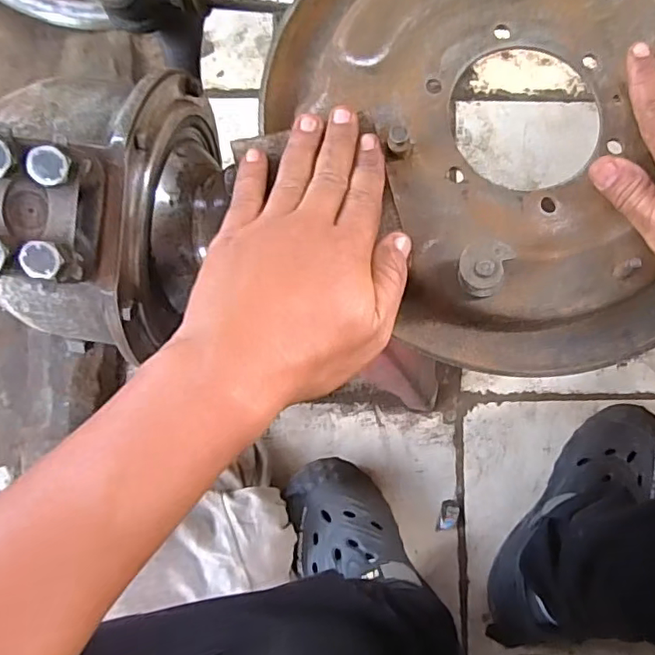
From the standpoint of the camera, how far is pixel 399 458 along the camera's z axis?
2.077ft

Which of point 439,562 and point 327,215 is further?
point 439,562

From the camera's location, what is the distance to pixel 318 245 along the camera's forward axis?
264 mm

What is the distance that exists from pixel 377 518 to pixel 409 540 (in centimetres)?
6.4

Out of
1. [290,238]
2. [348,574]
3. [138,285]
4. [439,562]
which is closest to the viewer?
[290,238]

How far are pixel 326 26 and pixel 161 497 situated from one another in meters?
0.286

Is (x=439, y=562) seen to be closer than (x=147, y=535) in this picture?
No

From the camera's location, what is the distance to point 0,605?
202 millimetres

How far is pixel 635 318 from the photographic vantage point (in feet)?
0.960

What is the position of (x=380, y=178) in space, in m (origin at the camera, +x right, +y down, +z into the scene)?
(0.033, -0.083, 0.304)

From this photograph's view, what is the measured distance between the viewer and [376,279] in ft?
0.899

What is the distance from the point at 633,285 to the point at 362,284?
157 millimetres

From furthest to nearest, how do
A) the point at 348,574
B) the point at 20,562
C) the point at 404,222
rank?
the point at 348,574
the point at 404,222
the point at 20,562

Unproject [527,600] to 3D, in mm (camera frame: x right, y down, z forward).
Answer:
(199, 271, 503)

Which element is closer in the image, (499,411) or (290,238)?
(290,238)

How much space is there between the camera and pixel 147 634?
11.26 inches

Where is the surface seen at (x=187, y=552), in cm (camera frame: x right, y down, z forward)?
(-12.6, 21.7, 55.5)

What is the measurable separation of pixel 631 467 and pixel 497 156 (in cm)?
42.1

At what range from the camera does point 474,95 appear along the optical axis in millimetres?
714

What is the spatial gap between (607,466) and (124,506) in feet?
1.622

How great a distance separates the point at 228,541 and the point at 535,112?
2.089 ft

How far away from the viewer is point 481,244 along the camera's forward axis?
0.922ft

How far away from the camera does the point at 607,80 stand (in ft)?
0.993
